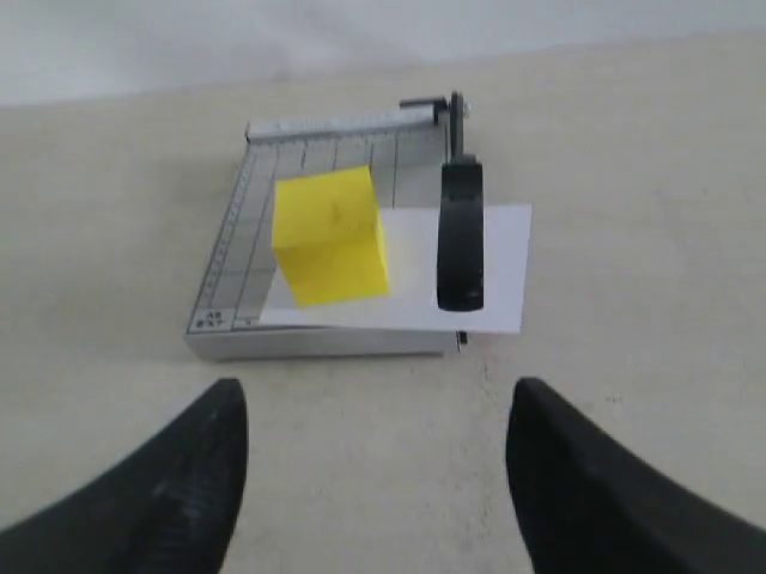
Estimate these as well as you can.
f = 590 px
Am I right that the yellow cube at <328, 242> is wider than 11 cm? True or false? false
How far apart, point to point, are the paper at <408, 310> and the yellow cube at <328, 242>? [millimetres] approximately 69 mm
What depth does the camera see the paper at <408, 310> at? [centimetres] approximately 36.4 cm
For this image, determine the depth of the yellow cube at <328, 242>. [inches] approximately 13.1 in
